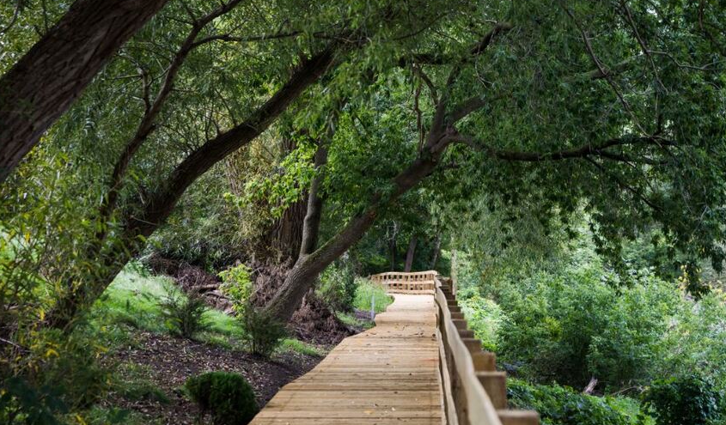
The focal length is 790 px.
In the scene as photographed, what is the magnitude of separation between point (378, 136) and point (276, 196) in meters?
2.39

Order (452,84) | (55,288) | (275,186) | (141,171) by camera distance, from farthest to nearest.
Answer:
(275,186) > (452,84) > (141,171) > (55,288)

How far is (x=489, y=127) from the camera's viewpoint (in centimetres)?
1261

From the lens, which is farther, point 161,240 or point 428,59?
point 161,240

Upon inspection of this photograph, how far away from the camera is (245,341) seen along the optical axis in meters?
13.9

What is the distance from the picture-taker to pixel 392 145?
1545 cm

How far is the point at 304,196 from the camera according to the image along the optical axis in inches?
702

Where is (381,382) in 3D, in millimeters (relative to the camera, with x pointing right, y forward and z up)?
(229, 9478, -2018)

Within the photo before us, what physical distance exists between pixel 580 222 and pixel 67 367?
53.9ft

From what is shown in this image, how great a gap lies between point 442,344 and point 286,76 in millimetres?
5394

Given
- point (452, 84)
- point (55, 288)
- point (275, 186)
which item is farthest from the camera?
point (275, 186)

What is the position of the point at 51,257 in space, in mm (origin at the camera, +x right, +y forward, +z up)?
(-2134, 5607, -305)

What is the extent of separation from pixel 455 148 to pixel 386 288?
15.5m

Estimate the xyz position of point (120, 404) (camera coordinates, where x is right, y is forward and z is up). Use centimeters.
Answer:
(-253, 853, -201)

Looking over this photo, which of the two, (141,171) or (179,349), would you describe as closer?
(141,171)

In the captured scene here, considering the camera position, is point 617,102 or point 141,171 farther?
point 617,102

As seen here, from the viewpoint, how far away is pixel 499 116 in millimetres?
11935

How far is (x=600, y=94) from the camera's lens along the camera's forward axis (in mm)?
10794

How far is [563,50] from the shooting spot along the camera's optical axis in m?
10.2

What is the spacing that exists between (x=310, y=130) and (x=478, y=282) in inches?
823

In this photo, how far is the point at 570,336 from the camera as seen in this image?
68.1ft

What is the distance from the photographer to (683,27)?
32.9 ft

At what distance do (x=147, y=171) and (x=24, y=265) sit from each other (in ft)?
13.9
